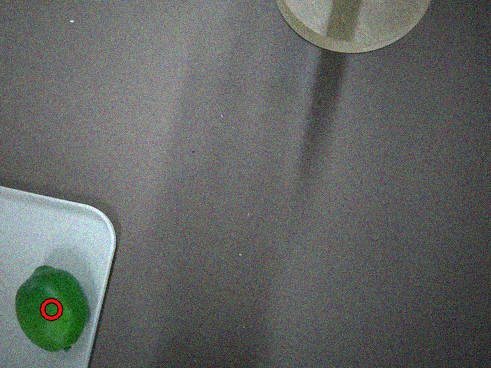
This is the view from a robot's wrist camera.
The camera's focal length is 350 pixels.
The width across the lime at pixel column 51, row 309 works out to 6 cm.
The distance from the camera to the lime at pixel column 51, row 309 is 29 cm.
